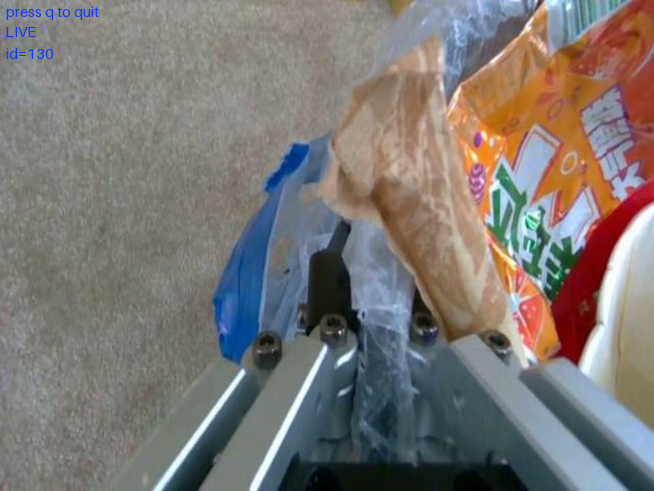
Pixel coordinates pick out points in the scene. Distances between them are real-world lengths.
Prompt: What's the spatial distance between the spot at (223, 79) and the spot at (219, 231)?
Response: 17.4 centimetres

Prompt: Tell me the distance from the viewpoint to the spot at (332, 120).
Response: 54.2 centimetres

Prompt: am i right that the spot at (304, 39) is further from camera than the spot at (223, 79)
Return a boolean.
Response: true

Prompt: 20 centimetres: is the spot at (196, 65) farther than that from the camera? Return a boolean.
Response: true

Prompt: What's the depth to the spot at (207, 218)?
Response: 41.3 centimetres

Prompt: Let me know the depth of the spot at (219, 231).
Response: 41.7 centimetres

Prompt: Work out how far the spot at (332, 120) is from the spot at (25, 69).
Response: 38.7 centimetres

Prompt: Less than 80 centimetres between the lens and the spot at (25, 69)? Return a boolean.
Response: true

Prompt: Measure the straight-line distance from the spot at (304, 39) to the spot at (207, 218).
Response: 29.8 centimetres

